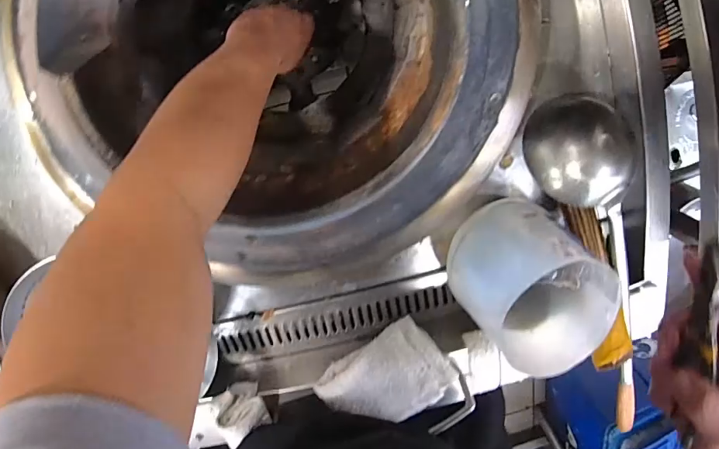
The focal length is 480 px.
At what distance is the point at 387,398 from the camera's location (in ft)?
1.721

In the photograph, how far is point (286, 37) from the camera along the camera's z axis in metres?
0.435

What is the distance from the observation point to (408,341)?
53.7 cm

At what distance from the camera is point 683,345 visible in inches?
10.04

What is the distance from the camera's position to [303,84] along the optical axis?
2.229 feet

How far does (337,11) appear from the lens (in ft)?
2.262

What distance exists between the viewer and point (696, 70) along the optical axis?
40.3 centimetres

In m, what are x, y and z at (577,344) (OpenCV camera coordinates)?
(0.247, 0.136, 0.486)

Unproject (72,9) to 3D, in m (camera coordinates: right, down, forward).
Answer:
(-0.255, -0.193, 0.339)

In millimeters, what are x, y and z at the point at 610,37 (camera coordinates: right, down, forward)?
(312, -220, 491)

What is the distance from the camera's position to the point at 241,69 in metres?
0.351

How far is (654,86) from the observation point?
46.5cm
